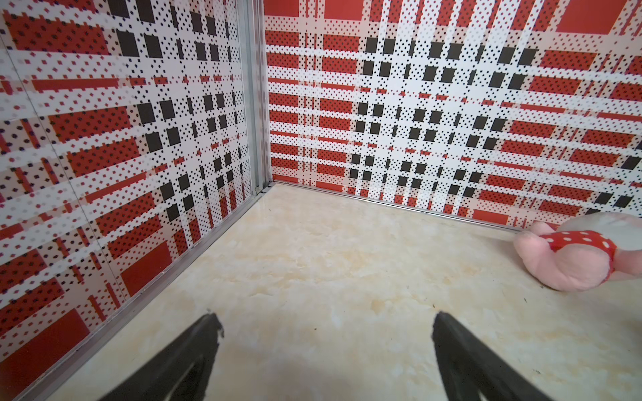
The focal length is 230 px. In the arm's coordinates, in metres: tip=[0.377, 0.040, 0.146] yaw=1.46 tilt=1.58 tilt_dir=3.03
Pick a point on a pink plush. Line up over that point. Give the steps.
Pink plush: at (589, 252)
Spot straight below the gripper: below the image
Offset right in the image ≈ 0.311 m
Offset up in the image ≈ 0.144 m
Image right, in the arm's axes = (cos(yaw), sin(yaw)) = (cos(1.46), sin(1.46)) = (0.111, 0.994)
Image up, in the arm's axes = (-sin(yaw), cos(yaw)) = (-0.994, 0.111)
Move = offset right × image right + offset up × image up = 0.311 × (0.111, 0.994) + 0.144 × (-0.994, 0.111) = (-0.109, 0.325) m
Target = tip + move = (0.377, 0.040) + (-0.109, 0.325) = (0.268, 0.365) m
Distance to move = √((-0.109)² + 0.325²) = 0.343 m
Lined up to begin with (within 0.02 m)? 0.343 ≥ 0.02, so no
